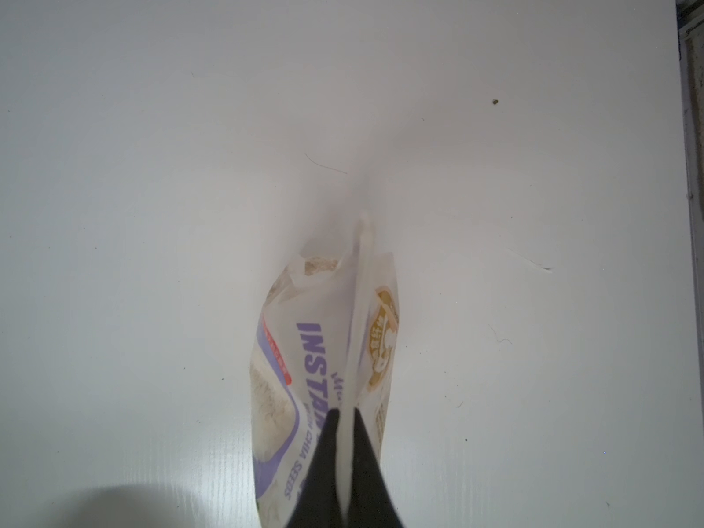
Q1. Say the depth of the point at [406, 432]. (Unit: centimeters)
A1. around 26.9 centimetres

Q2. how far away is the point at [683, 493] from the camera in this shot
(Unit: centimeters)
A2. around 30.4 centimetres

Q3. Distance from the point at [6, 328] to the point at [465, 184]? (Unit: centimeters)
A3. around 40.7 centimetres

